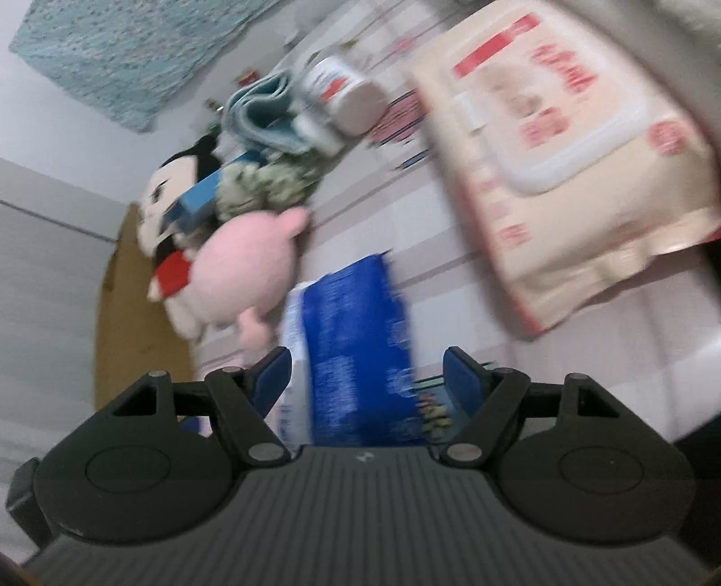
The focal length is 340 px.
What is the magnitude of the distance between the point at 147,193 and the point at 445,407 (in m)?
0.364

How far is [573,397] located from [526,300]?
0.164ft

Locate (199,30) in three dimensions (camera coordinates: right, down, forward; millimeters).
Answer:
(-800, -1210, 1176)

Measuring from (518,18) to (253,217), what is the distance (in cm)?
22.7

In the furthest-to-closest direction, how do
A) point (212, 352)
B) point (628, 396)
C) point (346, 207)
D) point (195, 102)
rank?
point (195, 102), point (212, 352), point (346, 207), point (628, 396)

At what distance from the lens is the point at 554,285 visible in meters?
0.113

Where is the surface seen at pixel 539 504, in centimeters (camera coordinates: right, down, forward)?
(3.0, 3.9, 4.2)

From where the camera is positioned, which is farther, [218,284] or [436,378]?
[218,284]

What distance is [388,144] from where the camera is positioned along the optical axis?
24.7cm

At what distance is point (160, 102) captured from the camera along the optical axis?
1.405 meters

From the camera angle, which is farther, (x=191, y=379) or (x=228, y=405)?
(x=191, y=379)

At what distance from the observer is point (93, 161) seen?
3.805ft

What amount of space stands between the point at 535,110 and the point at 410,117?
5.29 inches

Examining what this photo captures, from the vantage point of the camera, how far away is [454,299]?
17.9 centimetres

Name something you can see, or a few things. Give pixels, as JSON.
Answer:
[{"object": "blue-and-white soft pack", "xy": [352, 325]}]

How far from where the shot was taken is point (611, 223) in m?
0.097

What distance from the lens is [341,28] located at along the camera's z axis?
1.119ft

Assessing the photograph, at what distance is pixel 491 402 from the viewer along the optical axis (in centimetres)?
8.0
